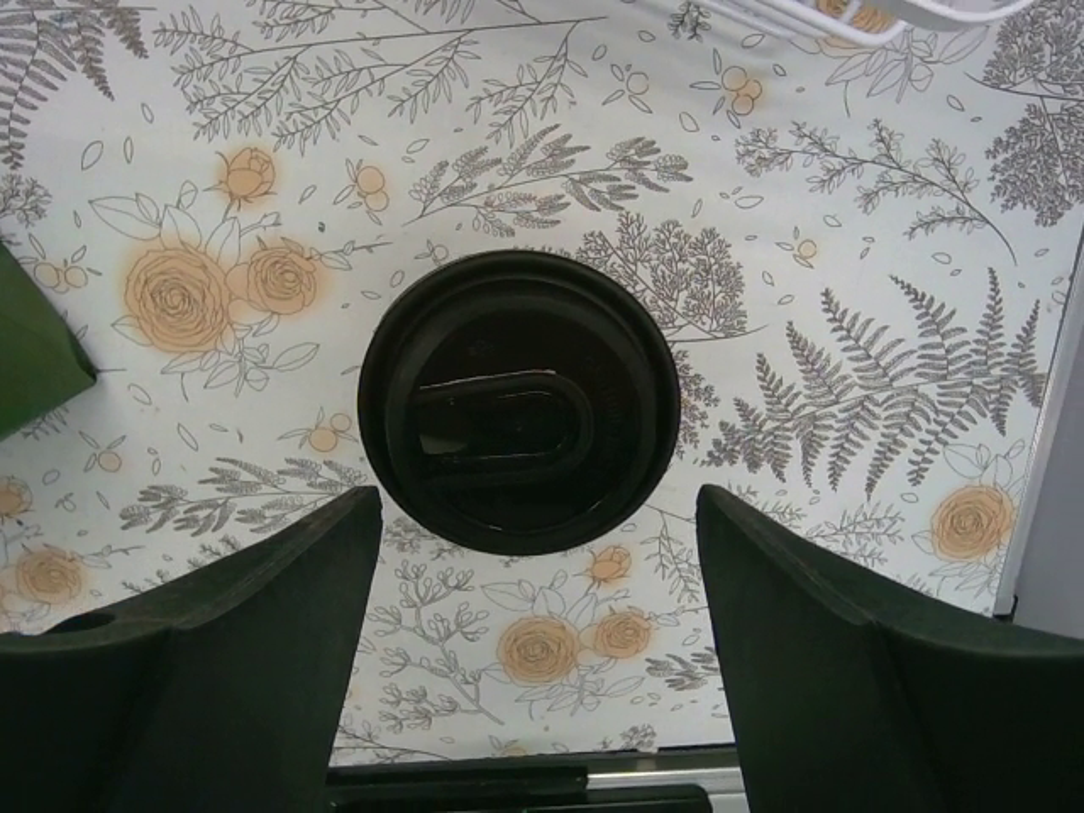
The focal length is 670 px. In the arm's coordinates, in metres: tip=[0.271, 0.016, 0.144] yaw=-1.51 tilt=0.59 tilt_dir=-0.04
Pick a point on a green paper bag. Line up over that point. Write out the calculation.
Green paper bag: at (46, 368)
Where the gripper would land: (531, 460)
Offset right in the picture ≈ -0.170 m
Offset up in the picture ≈ 0.009 m
Picture right, in the arm's axes = (cos(yaw), sin(yaw)) = (cos(-1.51), sin(-1.51)) = (0.061, -0.998)
Picture up, in the arm's axes = (-sin(yaw), cos(yaw)) = (0.998, 0.061)
Move = offset right × picture right + offset up × picture up = -0.170 × (0.061, -0.998) + 0.009 × (0.998, 0.061) = (-0.001, 0.170) m
Target = tip + move = (0.271, 0.016) + (-0.001, 0.170) = (0.270, 0.186) m
Distance to move = √((-0.001)² + 0.170²) = 0.170 m
Lined up already (within 0.02 m)? 0.170 ≥ 0.02, so no
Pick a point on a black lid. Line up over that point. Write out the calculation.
Black lid: at (520, 398)
Where the gripper would land: (531, 460)
Offset right in the picture ≈ -0.003 m
Offset up in the picture ≈ 0.016 m
Picture right, in the arm's axes = (cos(yaw), sin(yaw)) = (cos(-1.51), sin(-1.51)) = (0.061, -0.998)
Picture up, in the arm's axes = (-sin(yaw), cos(yaw)) = (0.998, 0.061)
Move = offset right × picture right + offset up × picture up = -0.003 × (0.061, -0.998) + 0.016 × (0.998, 0.061) = (0.016, 0.004) m
Target = tip + move = (0.271, 0.016) + (0.016, 0.004) = (0.287, 0.020) m
Distance to move = √(0.016² + 0.004²) = 0.016 m
Lined up already (within 0.02 m)? 0.016 < 0.02, so yes
